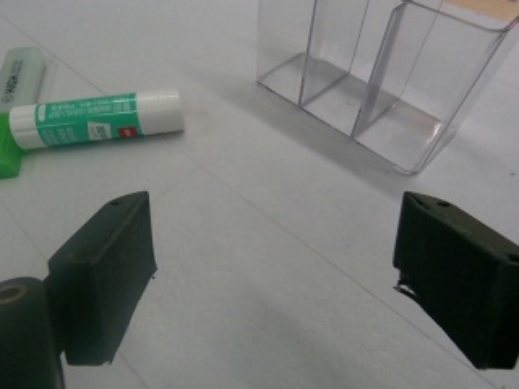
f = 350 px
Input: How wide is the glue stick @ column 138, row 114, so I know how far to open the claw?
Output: 23mm
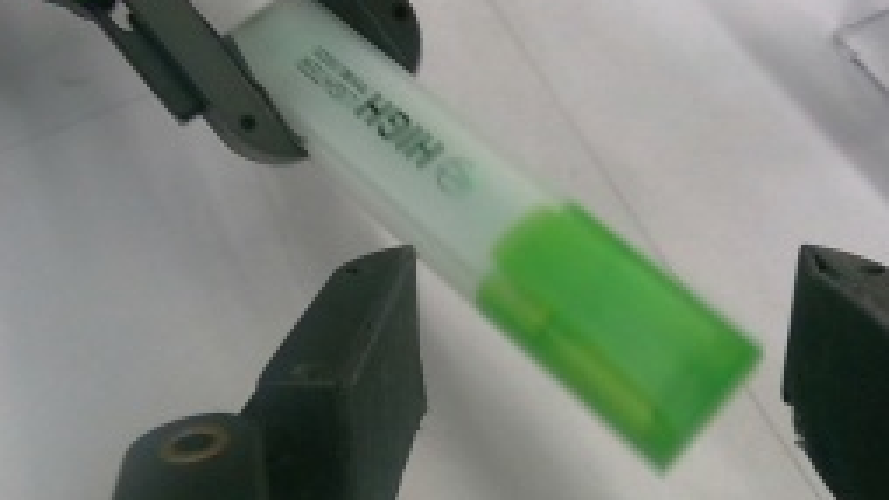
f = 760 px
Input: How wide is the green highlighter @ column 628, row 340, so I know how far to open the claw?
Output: 21mm
